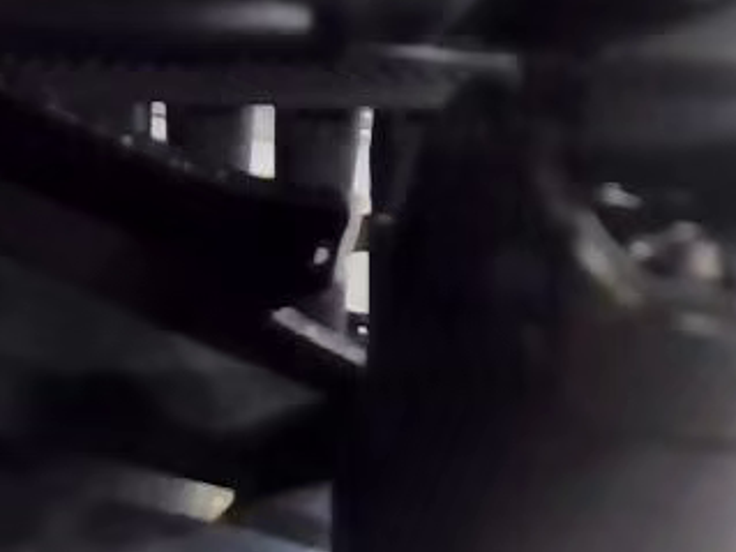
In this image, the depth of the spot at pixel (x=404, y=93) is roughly 2.3 in.
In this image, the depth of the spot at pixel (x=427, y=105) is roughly 2.3 in.
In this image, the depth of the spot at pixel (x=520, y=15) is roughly 2.0 in.
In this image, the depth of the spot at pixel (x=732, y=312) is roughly 1.8 in.
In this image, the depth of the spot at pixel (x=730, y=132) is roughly 2.0 in.
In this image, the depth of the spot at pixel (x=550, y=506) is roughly 2.1 in.
